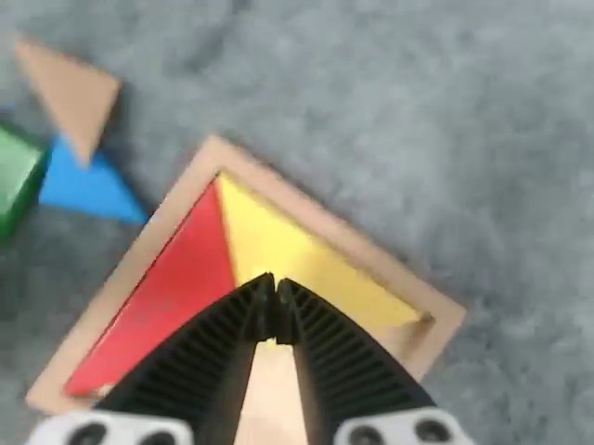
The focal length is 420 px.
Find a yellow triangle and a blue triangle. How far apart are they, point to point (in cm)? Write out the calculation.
Yellow triangle: pixel (278, 241), depth ≈ 16.5 cm
Blue triangle: pixel (83, 185), depth ≈ 15.5 cm
Difference in the image plane ≈ 7.4 cm
Depth difference = 16.5 - 15.5 = 1.0 cm
Distance = √(difference in the image plane² + depth difference²) = √(7.4² + 1.0²) = 7.5 cm
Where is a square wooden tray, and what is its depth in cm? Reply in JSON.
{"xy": [354, 251], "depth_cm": 16.4}
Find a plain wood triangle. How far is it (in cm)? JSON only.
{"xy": [70, 87], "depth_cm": 15.2}
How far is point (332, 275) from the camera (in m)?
0.167
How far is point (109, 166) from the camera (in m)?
0.160
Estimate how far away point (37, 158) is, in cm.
15.4
